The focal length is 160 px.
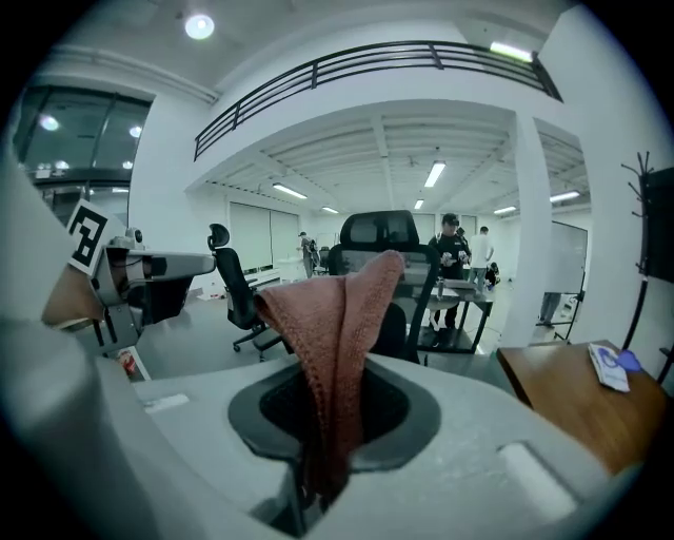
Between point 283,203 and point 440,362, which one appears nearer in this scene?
point 440,362

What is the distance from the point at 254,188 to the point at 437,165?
423.7cm

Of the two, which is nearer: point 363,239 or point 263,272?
point 363,239

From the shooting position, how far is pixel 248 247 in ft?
14.138

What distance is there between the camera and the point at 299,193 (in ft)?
11.874

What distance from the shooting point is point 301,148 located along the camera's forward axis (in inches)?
83.98

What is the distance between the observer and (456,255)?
169.1 centimetres

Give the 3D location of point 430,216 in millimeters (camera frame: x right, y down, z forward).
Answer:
(3223, -1966, 5033)

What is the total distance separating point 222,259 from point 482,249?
4.436 m

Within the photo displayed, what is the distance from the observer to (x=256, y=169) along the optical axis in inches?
104.95

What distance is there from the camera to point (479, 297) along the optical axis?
1.163 m

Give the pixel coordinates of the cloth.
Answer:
(335, 327)

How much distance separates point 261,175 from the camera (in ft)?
9.868

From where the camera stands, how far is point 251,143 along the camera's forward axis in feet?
5.025

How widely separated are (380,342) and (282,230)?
5813mm

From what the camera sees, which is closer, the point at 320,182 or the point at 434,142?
the point at 434,142

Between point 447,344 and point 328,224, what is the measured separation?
5.323m

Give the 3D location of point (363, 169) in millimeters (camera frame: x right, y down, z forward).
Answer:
(512, -2131, 2946)
